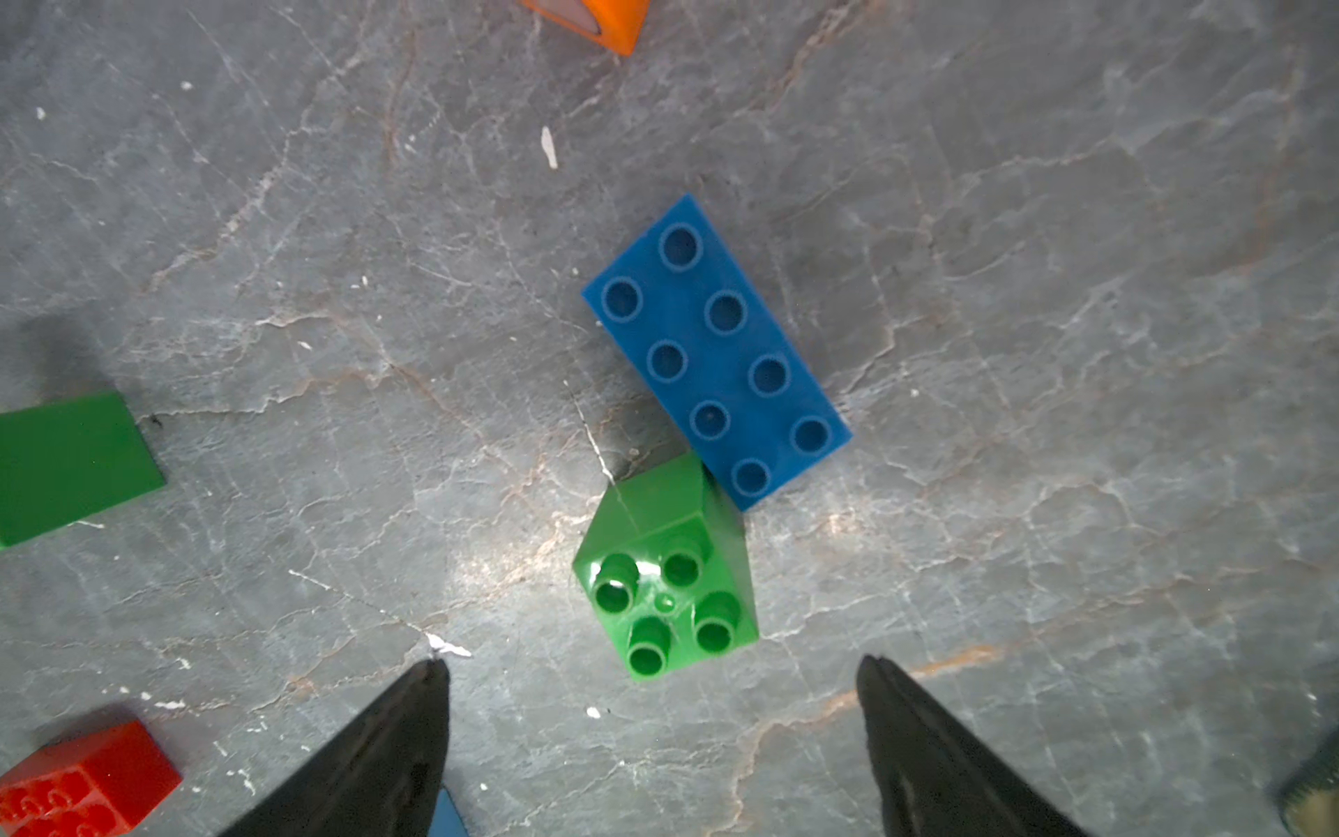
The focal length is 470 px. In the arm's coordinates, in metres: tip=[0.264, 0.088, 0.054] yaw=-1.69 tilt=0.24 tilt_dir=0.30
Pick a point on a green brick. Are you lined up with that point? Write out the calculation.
Green brick: pixel (670, 572)
Going straight down, the gripper lands at: (663, 651)
Gap right in the picture ≈ 0.002 m
Gap up in the picture ≈ 0.019 m
Picture right, in the arm's axes = (cos(yaw), sin(yaw)) = (cos(-1.69), sin(-1.69)) = (-0.119, -0.993)
Picture up, in the arm's axes = (-sin(yaw), cos(yaw)) = (0.993, -0.119)
Move = gap right × picture right + gap up × picture up = 0.002 × (-0.119, -0.993) + 0.019 × (0.993, -0.119) = (0.019, -0.004) m
Target = tip + move = (0.264, 0.088) + (0.019, -0.004) = (0.283, 0.084) m
Distance to move = √(0.019² + (-0.004)²) = 0.019 m
Lined up (within 0.02 m)? 0.019 < 0.02, so yes
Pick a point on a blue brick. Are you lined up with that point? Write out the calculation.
Blue brick: pixel (714, 348)
Going straight down, the gripper lands at: (663, 651)
Gap right in the picture ≈ 0.010 m
Gap up in the picture ≈ 0.062 m
Picture right, in the arm's axes = (cos(yaw), sin(yaw)) = (cos(-1.69), sin(-1.69)) = (-0.119, -0.993)
Picture up, in the arm's axes = (-sin(yaw), cos(yaw)) = (0.993, -0.119)
Move = gap right × picture right + gap up × picture up = 0.010 × (-0.119, -0.993) + 0.062 × (0.993, -0.119) = (0.060, -0.017) m
Target = tip + move = (0.264, 0.088) + (0.060, -0.017) = (0.324, 0.071) m
Distance to move = √(0.060² + (-0.017)²) = 0.062 m
Lined up (within 0.02 m)? 0.062 ≥ 0.02, so no
